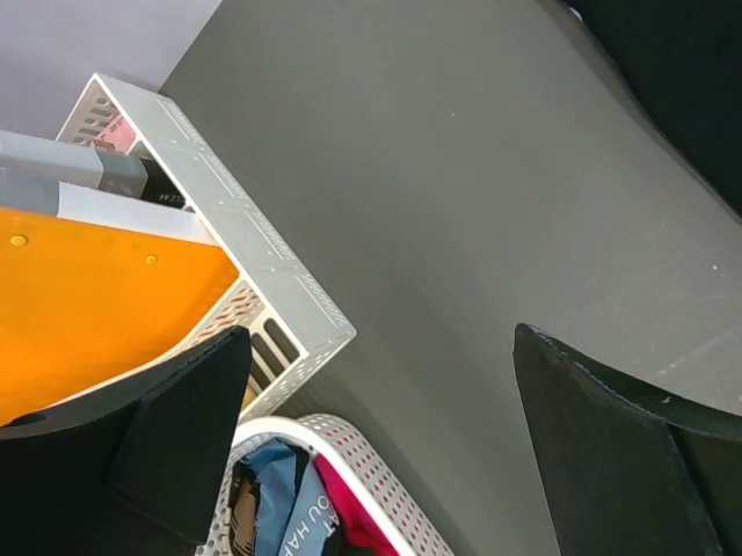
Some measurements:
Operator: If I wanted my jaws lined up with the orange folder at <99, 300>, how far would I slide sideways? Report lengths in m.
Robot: 0.22 m to the left
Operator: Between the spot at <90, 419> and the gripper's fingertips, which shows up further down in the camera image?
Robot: The spot at <90, 419>
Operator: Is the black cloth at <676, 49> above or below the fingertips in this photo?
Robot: Above
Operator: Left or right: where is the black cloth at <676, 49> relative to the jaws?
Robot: Right
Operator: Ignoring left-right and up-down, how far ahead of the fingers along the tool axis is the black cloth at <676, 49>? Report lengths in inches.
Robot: 9 in
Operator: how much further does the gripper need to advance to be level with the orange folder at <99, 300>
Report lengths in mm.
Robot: 126 mm
